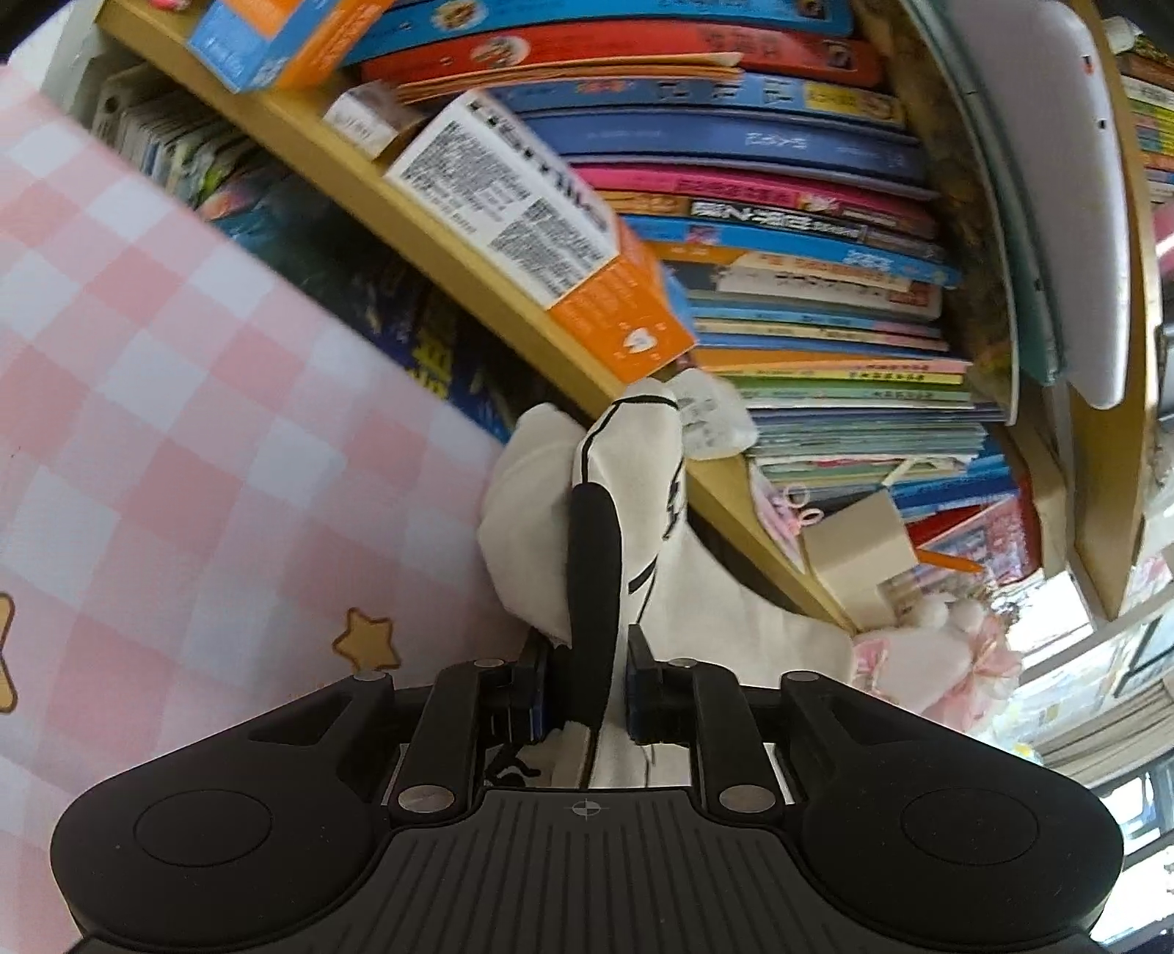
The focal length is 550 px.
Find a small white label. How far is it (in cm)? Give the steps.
Location: (712, 418)
Opposite edges: (698, 368), (725, 457)
Apparent span = √((725 - 698)² + (457 - 368)²) = 93 px
Physical span ≈ 4.7 cm
Depth = focal length · physical span / apparent span = 550 · 4.7 / 93 = 27.8 cm
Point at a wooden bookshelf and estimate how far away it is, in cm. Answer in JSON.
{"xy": [439, 243], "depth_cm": 17.7}
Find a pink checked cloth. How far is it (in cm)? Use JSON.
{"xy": [183, 410], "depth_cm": 11.5}
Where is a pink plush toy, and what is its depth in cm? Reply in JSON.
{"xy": [946, 660], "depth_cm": 35.6}
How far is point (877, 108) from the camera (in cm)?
18.1
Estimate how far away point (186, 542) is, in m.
0.10
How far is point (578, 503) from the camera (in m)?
0.13
